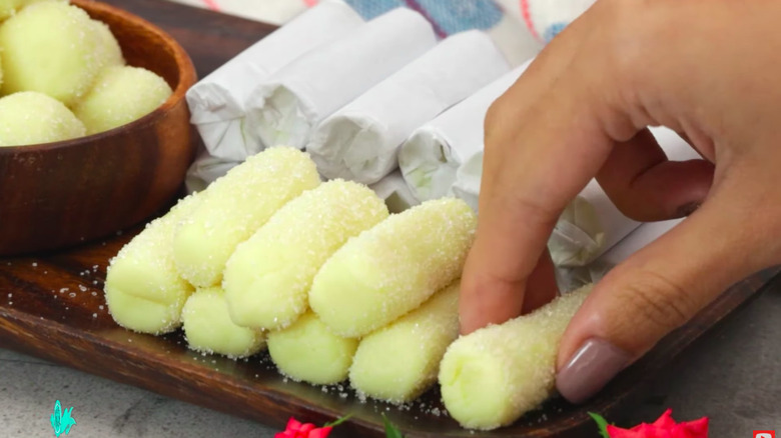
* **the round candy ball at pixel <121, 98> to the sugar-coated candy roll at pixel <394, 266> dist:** 121 mm.
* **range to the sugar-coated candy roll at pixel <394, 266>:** 339 mm.
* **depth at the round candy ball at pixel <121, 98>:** 428 mm.
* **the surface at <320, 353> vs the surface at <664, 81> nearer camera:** The surface at <664, 81>.
